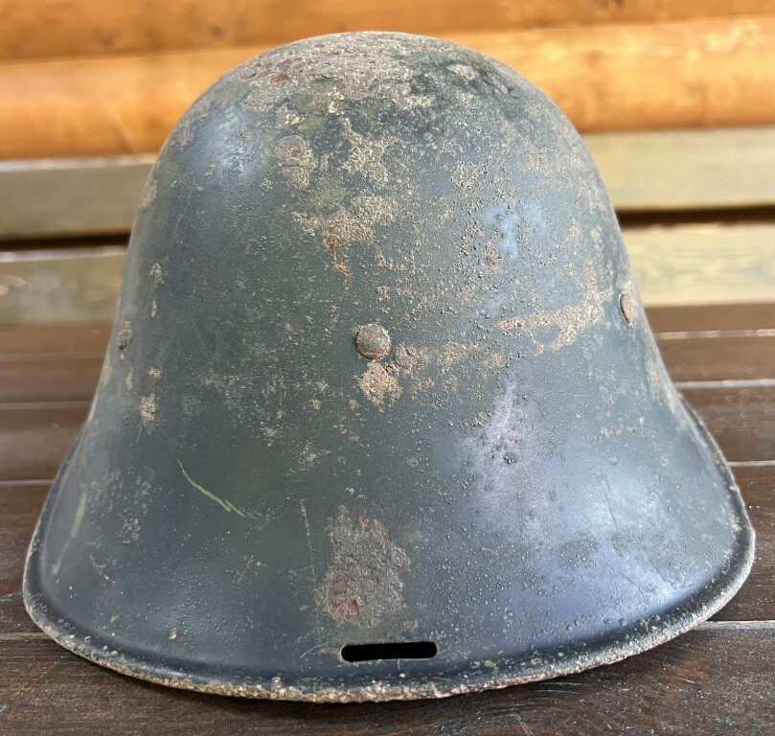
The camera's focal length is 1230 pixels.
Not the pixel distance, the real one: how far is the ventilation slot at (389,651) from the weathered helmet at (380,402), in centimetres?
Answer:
7.2 cm.
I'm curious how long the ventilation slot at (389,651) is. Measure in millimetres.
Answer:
28 mm.
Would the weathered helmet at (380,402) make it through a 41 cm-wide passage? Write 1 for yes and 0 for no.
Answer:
1
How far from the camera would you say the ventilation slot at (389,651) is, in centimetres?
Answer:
35.6 cm.
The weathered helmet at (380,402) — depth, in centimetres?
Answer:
35.9 cm.
